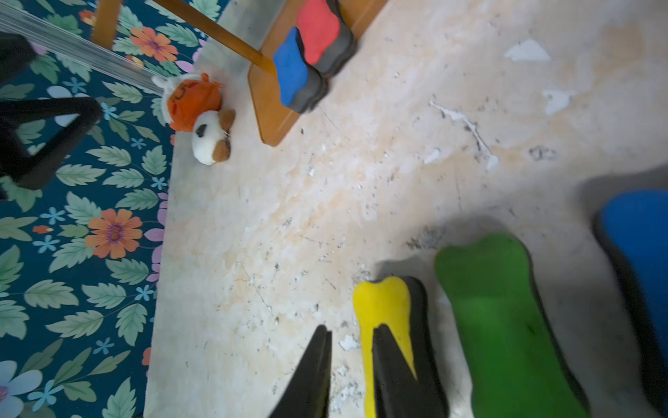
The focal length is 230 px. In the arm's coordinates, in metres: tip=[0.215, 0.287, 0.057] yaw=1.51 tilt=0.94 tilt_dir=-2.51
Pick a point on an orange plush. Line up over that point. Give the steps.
Orange plush: at (196, 98)
Spot straight below the gripper: (385, 321)
Gap right in the picture ≈ -0.317 m
Gap up in the picture ≈ 0.250 m
Picture right, in the arm's axes = (cos(yaw), sin(yaw)) = (cos(1.51), sin(1.51)) = (0.061, 0.998)
Picture up, in the arm's axes = (-sin(yaw), cos(yaw)) = (-0.998, 0.061)
Move = gap right · picture right + gap up · picture up = -0.317 · (0.061, 0.998) + 0.250 · (-0.998, 0.061) = (-0.269, -0.301) m
Goal = tip + move = (0.215, 0.287) + (-0.269, -0.301) = (-0.054, -0.014) m
Length of the move = √((-0.269)² + (-0.301)²) = 0.404 m
Lined up before moving (within 0.02 m)? 0.404 ≥ 0.02, so no
